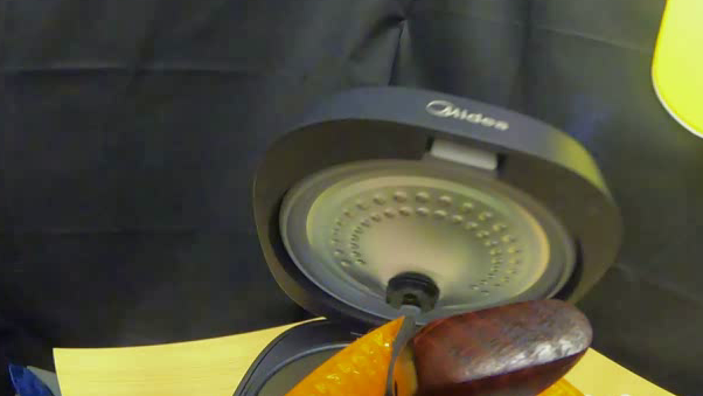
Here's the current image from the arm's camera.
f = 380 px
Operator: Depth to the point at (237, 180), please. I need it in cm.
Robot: Around 97.1 cm.
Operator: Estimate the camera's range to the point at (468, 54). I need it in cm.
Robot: That's 66.2 cm.
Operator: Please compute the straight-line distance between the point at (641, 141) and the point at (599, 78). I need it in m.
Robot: Around 0.144 m, point to point.
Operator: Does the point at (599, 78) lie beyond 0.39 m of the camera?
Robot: Yes
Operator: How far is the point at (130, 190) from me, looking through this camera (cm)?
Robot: It's roughly 80.4 cm from the lens.
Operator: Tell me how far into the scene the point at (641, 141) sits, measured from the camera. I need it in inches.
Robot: Estimated at 18.7 in.
